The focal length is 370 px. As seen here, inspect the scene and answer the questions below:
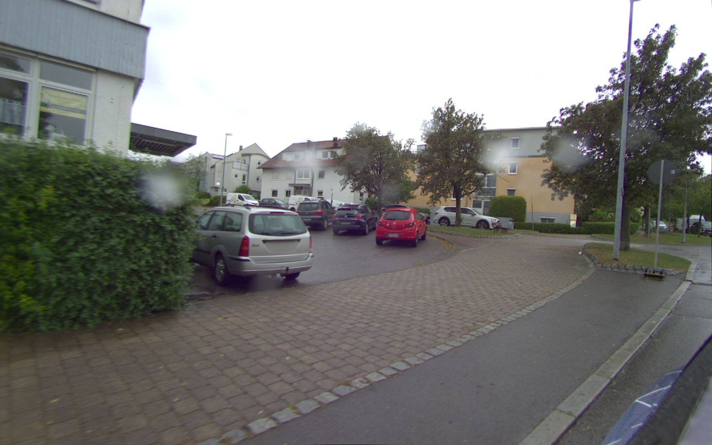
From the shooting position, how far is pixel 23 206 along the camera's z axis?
4017 millimetres

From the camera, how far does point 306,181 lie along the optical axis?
5294cm

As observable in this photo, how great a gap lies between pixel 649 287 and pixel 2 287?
10.9 metres

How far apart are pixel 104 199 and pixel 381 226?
1107 centimetres

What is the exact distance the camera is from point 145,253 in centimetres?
479

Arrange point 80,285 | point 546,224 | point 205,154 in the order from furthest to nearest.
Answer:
point 205,154 > point 546,224 > point 80,285

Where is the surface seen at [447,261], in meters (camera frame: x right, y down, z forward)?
(2.81, 1.21, 10.70)

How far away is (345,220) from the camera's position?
59.3ft

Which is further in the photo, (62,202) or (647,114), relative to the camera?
(647,114)

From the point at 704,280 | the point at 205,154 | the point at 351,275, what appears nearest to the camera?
the point at 351,275

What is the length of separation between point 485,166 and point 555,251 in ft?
26.8

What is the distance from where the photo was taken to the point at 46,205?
13.7 ft

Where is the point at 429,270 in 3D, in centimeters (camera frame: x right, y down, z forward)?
(197, 125, 921)

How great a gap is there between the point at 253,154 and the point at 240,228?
2379 inches

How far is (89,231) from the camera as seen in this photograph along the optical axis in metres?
4.50

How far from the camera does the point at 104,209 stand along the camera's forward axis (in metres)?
4.53

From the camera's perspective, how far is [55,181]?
4.23m

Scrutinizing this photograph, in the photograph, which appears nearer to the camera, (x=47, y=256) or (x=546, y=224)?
(x=47, y=256)

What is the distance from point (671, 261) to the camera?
11.6 meters

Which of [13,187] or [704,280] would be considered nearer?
[13,187]

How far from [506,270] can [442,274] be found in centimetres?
212

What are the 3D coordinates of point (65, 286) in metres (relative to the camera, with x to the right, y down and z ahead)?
(-3.33, 0.77, 4.29)

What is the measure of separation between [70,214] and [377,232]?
11.5 m
